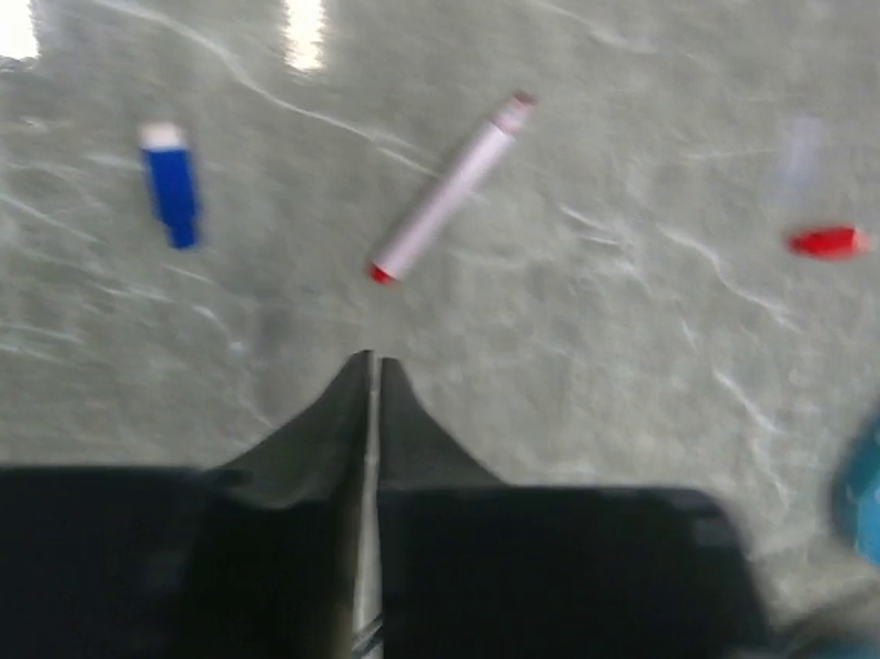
(1) If you cut the photo vertically between the blue pen near (166, 155) and the white pen near (490, 143), would the white pen near (490, 143) be on the left-hand piece?
Solution: no
(2) Between the claim that the blue pen near (166, 155) is further left than the white pen near (490, 143) and the claim that the white pen near (490, 143) is further left than the blue pen near (166, 155), which is mistaken, the second claim or the first claim?
Solution: the second claim
